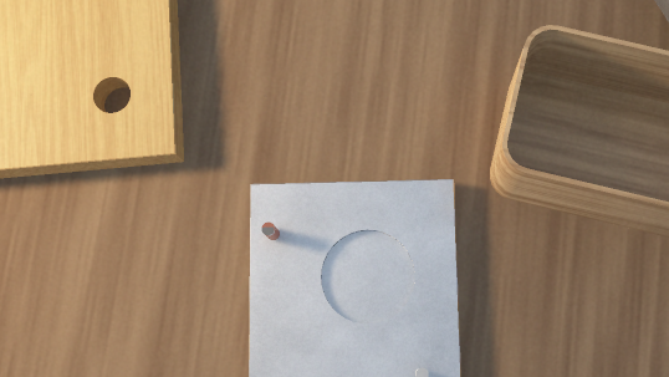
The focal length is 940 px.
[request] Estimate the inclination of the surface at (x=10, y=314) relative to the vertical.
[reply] 90°
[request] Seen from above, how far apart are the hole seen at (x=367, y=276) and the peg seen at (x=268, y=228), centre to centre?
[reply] 5.0 cm
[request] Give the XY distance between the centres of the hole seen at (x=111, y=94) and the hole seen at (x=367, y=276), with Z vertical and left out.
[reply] 15.5 cm
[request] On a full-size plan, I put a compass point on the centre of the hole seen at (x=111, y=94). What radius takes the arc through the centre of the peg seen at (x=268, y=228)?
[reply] 10.6 cm
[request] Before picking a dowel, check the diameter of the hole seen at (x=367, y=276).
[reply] 4.5 cm
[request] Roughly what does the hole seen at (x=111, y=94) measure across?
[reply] 1.9 cm
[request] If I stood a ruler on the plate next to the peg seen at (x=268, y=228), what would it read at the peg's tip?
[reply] 1.8 cm
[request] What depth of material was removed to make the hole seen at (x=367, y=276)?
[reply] 0.3 cm
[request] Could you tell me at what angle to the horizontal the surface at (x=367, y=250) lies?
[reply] 0°
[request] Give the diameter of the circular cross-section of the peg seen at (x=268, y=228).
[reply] 0.6 cm
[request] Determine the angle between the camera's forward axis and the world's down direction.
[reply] 12°
